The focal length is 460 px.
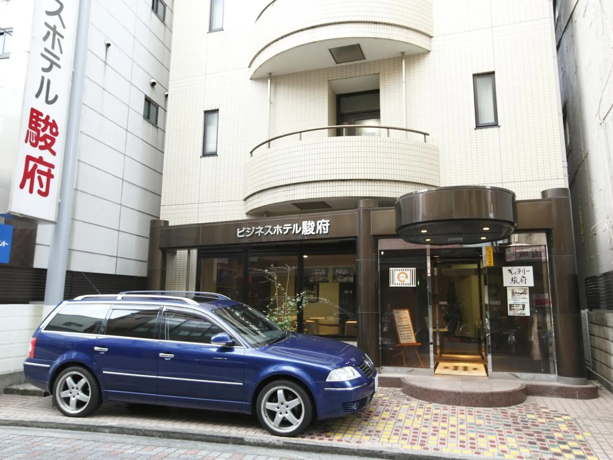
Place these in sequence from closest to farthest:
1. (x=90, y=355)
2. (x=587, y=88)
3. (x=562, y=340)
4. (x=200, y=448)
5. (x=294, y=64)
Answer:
(x=200, y=448) → (x=90, y=355) → (x=562, y=340) → (x=587, y=88) → (x=294, y=64)

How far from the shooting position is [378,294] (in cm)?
946

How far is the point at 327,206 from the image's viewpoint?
11.7m

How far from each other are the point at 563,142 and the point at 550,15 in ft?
9.71

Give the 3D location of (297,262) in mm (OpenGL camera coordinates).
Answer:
(-223, -817, -11372)

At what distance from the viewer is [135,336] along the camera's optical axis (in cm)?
687

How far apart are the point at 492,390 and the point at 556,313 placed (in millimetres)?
2061

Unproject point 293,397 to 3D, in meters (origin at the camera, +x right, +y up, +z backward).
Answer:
(-0.17, -2.23, -6.08)

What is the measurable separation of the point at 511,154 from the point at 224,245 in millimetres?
7008

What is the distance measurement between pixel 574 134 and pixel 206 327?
34.5 feet

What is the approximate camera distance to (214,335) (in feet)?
21.5

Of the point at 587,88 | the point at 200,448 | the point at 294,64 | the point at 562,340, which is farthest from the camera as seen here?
the point at 294,64

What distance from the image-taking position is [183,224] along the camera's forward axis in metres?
12.2

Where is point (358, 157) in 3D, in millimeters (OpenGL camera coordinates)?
(1188, 1661, -10357)

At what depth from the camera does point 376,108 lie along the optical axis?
12.4 metres

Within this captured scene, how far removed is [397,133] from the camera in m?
11.0

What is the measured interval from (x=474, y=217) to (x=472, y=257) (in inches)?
100

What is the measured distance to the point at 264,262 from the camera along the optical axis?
11.6 m

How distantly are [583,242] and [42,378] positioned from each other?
39.2 feet

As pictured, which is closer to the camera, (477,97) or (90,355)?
(90,355)

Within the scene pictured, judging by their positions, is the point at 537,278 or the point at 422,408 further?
the point at 537,278

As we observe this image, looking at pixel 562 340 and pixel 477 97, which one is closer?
pixel 562 340

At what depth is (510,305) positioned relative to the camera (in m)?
8.82
